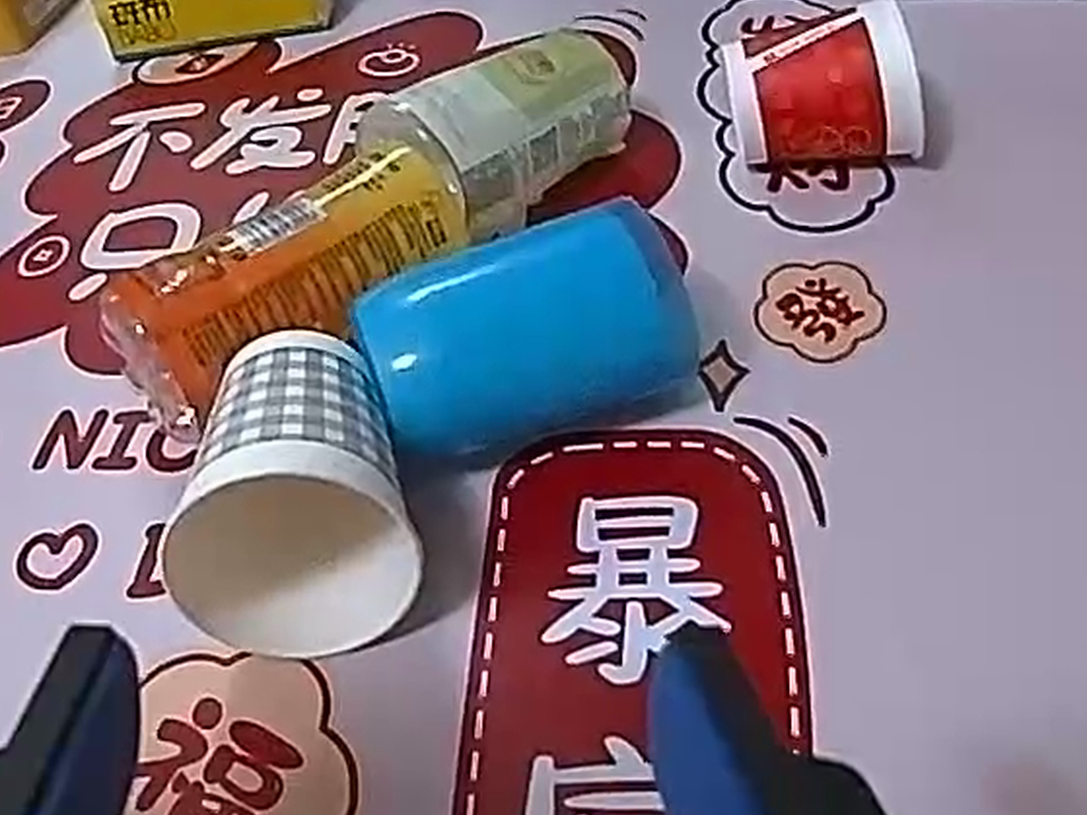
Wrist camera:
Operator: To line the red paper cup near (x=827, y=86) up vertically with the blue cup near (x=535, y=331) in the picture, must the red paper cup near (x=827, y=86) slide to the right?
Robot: No
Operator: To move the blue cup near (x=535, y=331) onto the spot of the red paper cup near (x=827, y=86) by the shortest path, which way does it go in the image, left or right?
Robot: Right
